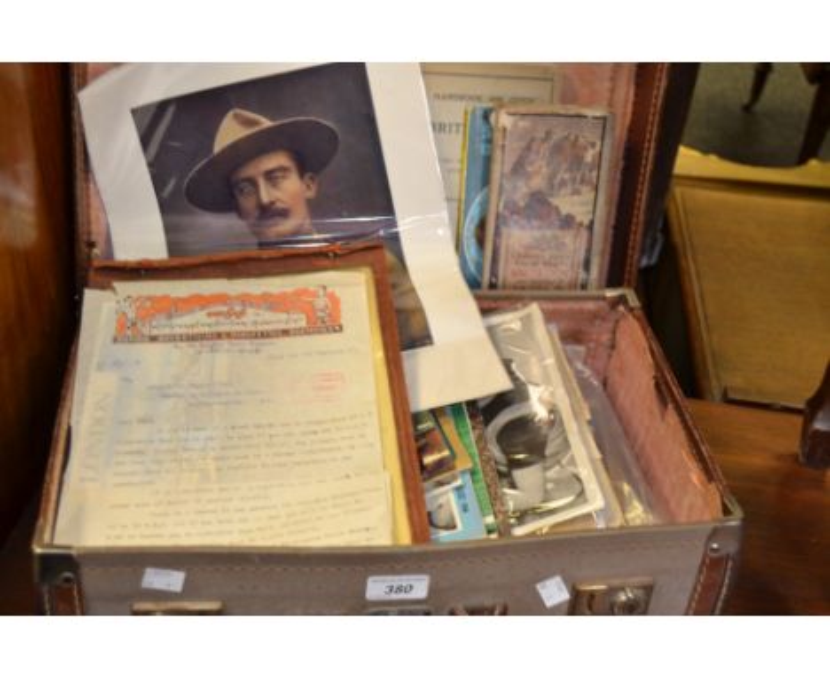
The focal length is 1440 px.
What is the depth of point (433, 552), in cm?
86.8
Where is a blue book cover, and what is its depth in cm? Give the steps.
Pixel: (474, 192)
Endpoints: (470, 286), (479, 107)
Apparent size = sqrt((479 - 470)**2 + (286 - 107)**2) = 179 px
True size ~ 13.6 cm
Distance from the camera = focal length * true size / apparent size = 1440 * 13.6 / 179 = 109.4 cm
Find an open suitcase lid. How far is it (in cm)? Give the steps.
Pixel: (577, 86)
Endpoints: (77, 181), (678, 139)
Apparent size = sqrt((678 - 77)**2 + (181 - 139)**2) = 602 px
True size ~ 45.4 cm
Distance from the camera = focal length * true size / apparent size = 1440 * 45.4 / 602 = 108.6 cm
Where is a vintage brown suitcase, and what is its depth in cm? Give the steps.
Pixel: (476, 565)
Endpoints: (45, 607), (667, 368)
Apparent size = sqrt((667 - 45)**2 + (607 - 368)**2) = 666 px
True size ~ 42.1 cm
Distance from the camera = focal length * true size / apparent size = 1440 * 42.1 / 666 = 91.0 cm
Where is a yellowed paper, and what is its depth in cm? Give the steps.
Pixel: (236, 412)
Endpoints: (73, 437), (385, 391)
Apparent size = sqrt((385 - 73)**2 + (437 - 391)**2) = 315 px
True size ~ 21.2 cm
Distance from the camera = focal length * true size / apparent size = 1440 * 21.2 / 315 = 96.9 cm
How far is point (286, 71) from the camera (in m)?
1.025
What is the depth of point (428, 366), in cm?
103.5
